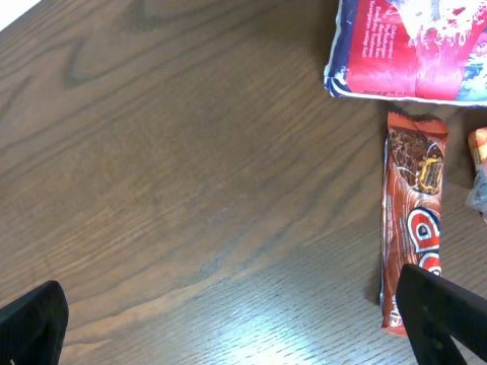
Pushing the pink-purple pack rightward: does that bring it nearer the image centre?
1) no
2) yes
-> 1
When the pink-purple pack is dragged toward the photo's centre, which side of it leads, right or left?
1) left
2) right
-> 1
